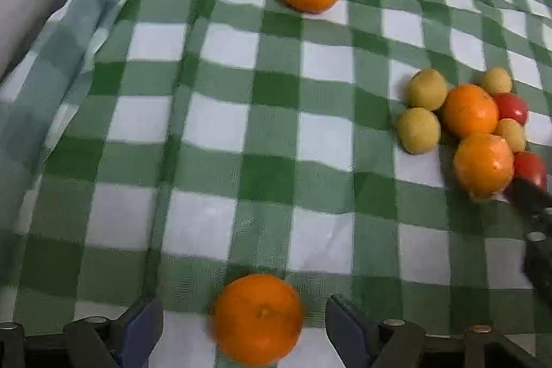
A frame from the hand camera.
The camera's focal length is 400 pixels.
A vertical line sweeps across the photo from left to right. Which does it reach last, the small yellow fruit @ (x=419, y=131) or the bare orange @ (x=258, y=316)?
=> the small yellow fruit
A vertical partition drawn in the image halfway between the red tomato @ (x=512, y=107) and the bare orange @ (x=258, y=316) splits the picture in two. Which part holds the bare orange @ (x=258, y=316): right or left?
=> left
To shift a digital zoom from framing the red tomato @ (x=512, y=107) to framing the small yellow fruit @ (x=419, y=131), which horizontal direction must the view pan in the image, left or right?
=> left
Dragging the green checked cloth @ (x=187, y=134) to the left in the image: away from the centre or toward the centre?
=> away from the centre
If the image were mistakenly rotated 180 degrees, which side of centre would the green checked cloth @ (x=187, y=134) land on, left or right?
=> right
